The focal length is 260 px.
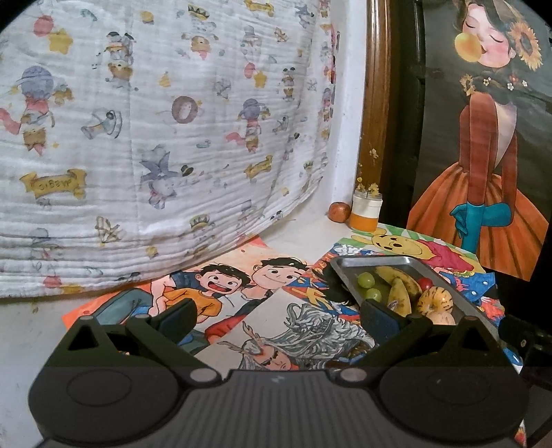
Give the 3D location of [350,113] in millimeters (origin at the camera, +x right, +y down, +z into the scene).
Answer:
(224, -389, 708)

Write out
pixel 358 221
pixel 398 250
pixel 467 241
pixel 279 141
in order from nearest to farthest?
pixel 279 141, pixel 398 250, pixel 358 221, pixel 467 241

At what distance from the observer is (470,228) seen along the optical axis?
747 mm

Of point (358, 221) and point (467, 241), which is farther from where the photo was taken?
point (467, 241)

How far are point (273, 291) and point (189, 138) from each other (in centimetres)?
23.7

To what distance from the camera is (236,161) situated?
366mm

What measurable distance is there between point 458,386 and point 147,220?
0.308m

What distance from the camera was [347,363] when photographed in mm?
233

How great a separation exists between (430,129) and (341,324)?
0.825m

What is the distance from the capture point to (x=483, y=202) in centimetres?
69.4

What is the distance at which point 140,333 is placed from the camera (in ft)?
0.247

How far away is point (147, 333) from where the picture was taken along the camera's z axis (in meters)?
0.076

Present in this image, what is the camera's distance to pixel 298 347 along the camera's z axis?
0.839ft

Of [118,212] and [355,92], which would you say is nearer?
[118,212]

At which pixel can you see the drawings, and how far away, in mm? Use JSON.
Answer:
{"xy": [220, 293], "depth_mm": 341}

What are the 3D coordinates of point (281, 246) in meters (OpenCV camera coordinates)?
(0.006, 0.017, 0.523)

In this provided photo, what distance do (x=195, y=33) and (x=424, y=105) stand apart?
84.6cm

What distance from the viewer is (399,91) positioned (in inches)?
30.27
